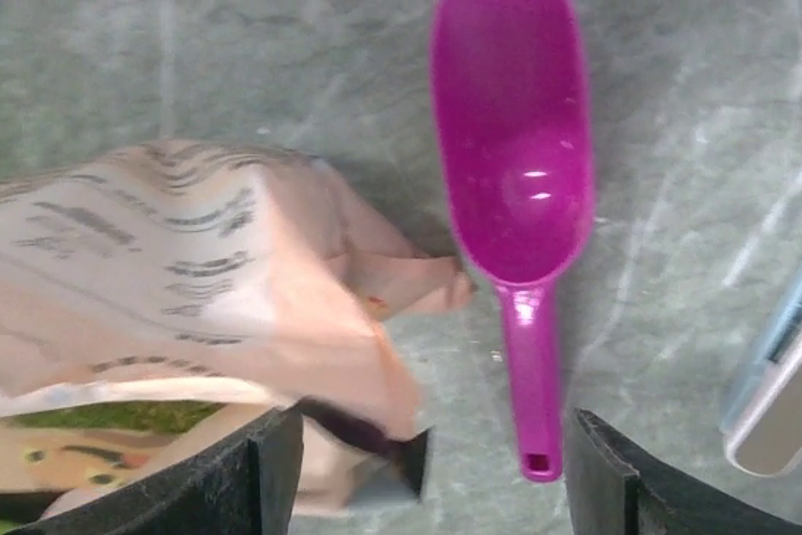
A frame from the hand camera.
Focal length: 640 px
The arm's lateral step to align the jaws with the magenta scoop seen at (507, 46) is 2.3 centimeters to the right.
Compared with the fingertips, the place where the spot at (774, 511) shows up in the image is lower.
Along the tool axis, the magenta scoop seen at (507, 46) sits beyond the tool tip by 14.2 centimeters.
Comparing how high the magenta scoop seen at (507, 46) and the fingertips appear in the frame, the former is higher.
